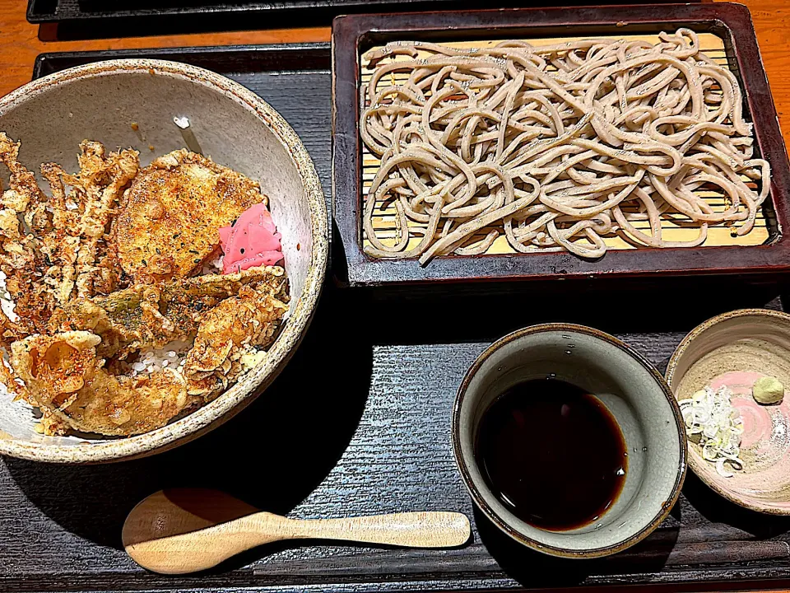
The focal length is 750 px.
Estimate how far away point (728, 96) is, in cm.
39.5
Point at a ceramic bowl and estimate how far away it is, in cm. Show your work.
Location: (623, 403)
Edges: (498, 342), (662, 518)
Apparent size = sqrt((662 - 498)**2 + (518 - 342)**2) = 241 px
Actual size ~ 10.4 cm
Depth = focal length * actual size / apparent size = 750 * 10.4 / 241 = 32.4 cm
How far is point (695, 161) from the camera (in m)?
0.385
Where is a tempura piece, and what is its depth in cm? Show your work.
Location: (160, 309)
Edges: (53, 332), (285, 279)
Apparent size = sqrt((285 - 53)**2 + (332 - 279)**2) = 238 px
Actual size ~ 11.0 cm
Depth = focal length * actual size / apparent size = 750 * 11.0 / 238 = 34.7 cm
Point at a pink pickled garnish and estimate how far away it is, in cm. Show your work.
Location: (250, 240)
Edges: (225, 273), (271, 215)
Apparent size = sqrt((271 - 225)**2 + (273 - 215)**2) = 74 px
Actual size ~ 3.6 cm
Depth = focal length * actual size / apparent size = 750 * 3.6 / 74 = 36.5 cm
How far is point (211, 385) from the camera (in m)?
0.334
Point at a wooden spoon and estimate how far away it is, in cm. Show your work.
Location: (245, 528)
Edges: (122, 533), (470, 528)
Apparent size = sqrt((470 - 122)**2 + (533 - 528)**2) = 348 px
Actual size ~ 16.0 cm
Depth = focal length * actual size / apparent size = 750 * 16.0 / 348 = 34.5 cm
